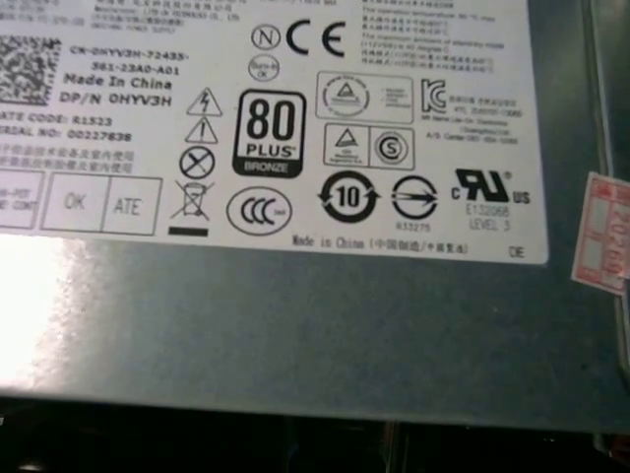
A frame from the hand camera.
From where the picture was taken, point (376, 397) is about 1.8 inches away.
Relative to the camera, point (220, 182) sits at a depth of 2.0 inches.
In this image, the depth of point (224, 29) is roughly 2.2 inches.
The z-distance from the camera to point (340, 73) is 2.1 inches.
